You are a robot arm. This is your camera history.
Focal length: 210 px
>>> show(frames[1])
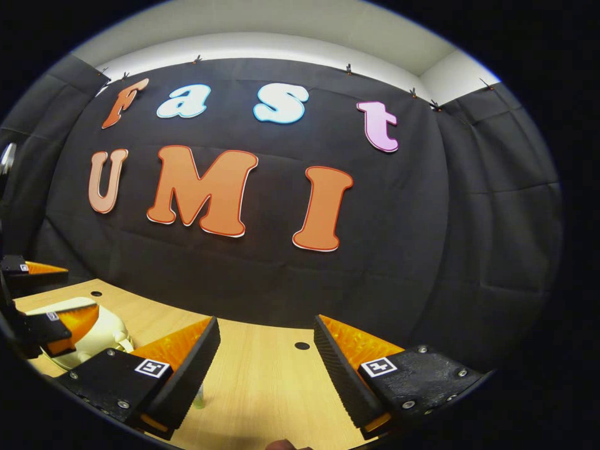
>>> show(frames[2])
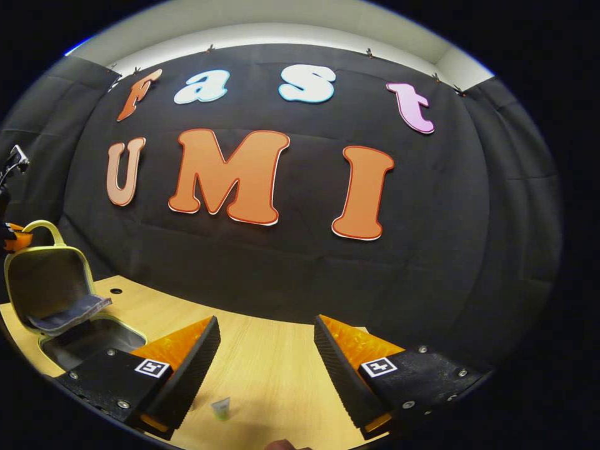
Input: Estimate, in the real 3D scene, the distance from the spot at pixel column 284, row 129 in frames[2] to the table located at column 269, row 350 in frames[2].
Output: 761mm.
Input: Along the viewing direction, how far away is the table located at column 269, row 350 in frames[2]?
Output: 474mm.
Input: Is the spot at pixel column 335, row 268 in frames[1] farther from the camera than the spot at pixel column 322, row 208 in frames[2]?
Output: Yep.
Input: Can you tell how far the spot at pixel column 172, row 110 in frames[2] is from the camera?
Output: 559mm.
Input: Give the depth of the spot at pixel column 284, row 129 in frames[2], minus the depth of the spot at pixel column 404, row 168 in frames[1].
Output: -132mm.
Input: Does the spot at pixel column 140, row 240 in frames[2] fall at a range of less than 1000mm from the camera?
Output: Yep.
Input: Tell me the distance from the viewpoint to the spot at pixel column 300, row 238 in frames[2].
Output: 597mm.
